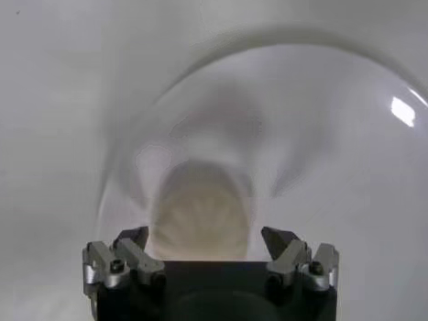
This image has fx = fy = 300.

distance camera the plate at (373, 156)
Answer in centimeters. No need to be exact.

27 centimetres.

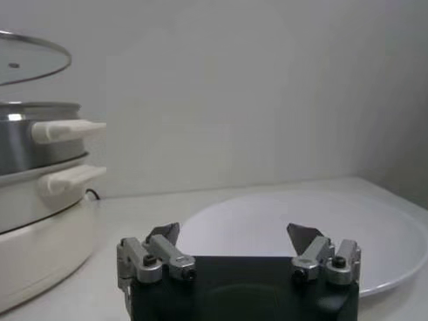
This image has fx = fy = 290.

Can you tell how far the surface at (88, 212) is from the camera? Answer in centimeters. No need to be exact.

41 centimetres.

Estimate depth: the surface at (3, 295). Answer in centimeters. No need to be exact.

30 centimetres.

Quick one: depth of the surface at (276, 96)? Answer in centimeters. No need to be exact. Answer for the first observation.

25 centimetres.

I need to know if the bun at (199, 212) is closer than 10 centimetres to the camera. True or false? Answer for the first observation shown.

False.

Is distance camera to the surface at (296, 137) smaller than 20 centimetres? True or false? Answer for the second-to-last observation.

False.

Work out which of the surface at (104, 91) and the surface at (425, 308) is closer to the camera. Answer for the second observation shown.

The surface at (425, 308).

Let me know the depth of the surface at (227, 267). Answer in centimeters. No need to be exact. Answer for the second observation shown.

15 centimetres.

